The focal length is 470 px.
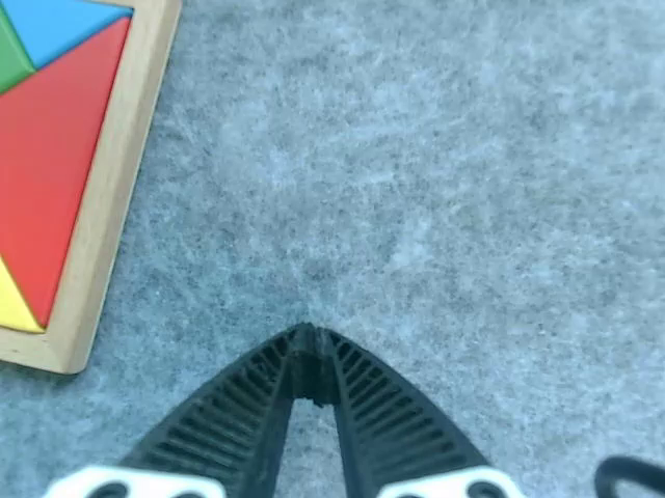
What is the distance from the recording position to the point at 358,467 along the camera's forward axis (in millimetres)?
81

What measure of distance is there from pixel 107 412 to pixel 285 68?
114 mm

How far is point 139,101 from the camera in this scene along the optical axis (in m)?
0.141

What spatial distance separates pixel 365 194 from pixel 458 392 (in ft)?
0.204

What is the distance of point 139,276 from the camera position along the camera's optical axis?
0.139m

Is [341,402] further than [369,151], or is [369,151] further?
[369,151]

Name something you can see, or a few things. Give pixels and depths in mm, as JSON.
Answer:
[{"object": "tray", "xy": [104, 218], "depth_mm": 135}]

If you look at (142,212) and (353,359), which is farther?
(142,212)

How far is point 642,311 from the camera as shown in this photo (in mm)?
130

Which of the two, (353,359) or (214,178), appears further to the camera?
(214,178)

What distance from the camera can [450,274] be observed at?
0.440 ft

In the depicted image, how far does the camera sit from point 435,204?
0.449ft

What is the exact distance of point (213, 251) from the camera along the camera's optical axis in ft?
0.456

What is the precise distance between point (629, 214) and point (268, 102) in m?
0.111

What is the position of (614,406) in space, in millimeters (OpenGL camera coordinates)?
(73, -42, -127)

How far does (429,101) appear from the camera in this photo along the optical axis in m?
0.142

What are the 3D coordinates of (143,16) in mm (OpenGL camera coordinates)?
(-61, 71, -142)

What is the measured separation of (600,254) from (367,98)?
0.267ft
